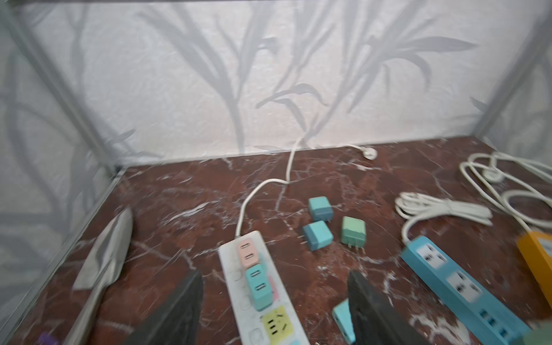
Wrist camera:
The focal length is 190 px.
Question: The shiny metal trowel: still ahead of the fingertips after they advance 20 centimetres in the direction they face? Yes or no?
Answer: no

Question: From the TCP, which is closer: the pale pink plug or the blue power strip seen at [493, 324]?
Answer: the pale pink plug

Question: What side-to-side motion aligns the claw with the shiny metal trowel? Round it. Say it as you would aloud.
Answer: thirty-one centimetres to the left

